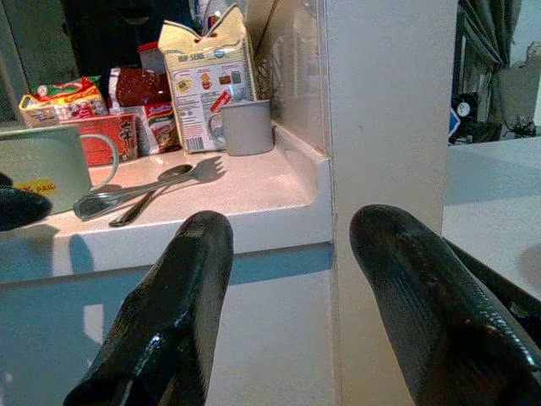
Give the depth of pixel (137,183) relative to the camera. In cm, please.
roughly 40.8 cm
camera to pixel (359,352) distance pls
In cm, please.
roughly 32.4 cm
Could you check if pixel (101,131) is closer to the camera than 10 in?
no
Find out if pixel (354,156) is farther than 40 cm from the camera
no
